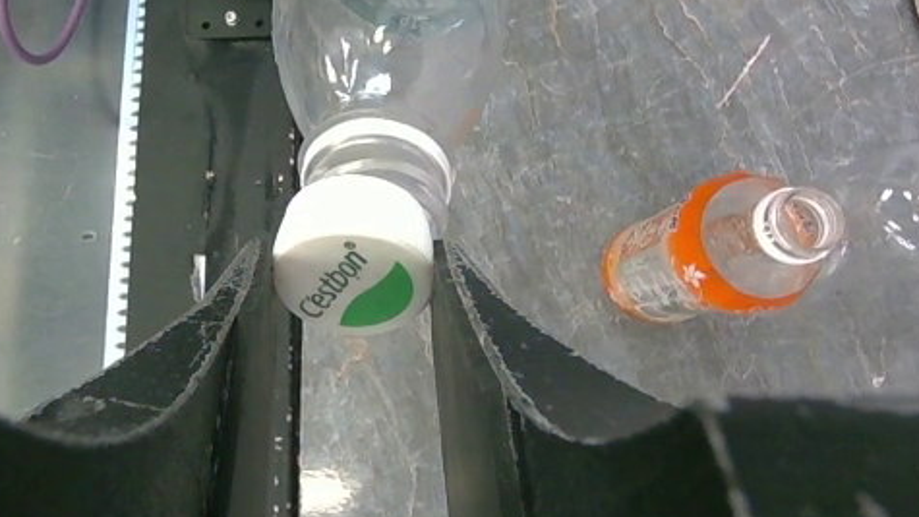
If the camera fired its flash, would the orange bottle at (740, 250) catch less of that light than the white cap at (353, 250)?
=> yes
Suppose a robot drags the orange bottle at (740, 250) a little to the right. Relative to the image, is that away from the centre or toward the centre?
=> away from the centre
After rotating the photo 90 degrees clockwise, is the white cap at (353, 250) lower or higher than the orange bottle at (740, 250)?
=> higher
